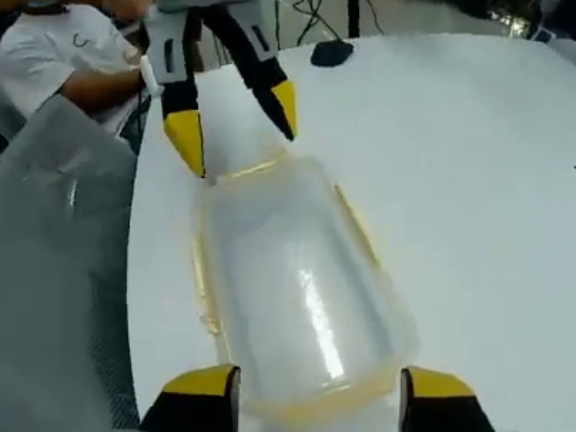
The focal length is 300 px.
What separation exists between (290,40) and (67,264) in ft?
8.646

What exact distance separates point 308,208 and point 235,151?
0.136 meters

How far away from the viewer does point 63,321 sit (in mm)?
205

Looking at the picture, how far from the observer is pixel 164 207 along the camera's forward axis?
0.332 m

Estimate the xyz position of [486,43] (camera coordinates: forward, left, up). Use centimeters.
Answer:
(55.3, -50.0, 45.5)

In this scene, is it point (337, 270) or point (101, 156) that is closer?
point (337, 270)

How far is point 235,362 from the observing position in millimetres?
216

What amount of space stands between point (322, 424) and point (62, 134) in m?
0.420

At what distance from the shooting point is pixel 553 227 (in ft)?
0.766

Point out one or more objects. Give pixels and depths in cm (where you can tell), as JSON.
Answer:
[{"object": "mesh chair", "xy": [27, 301]}, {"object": "table", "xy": [526, 216], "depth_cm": 24.9}, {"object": "dark mouse", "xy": [331, 54], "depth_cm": 47.7}, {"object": "white shirt", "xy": [70, 59]}]

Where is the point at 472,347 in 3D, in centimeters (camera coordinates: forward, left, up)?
(18.9, -14.5, -10.5)

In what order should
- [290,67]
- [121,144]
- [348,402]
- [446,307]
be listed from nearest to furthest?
[348,402] < [446,307] < [121,144] < [290,67]

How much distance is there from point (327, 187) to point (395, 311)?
5.80 inches

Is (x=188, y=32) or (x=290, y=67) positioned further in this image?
(x=290, y=67)

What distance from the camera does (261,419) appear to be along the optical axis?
0.185 m

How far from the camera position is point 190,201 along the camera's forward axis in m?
0.330

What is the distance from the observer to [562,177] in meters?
0.271

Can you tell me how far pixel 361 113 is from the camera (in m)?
0.387
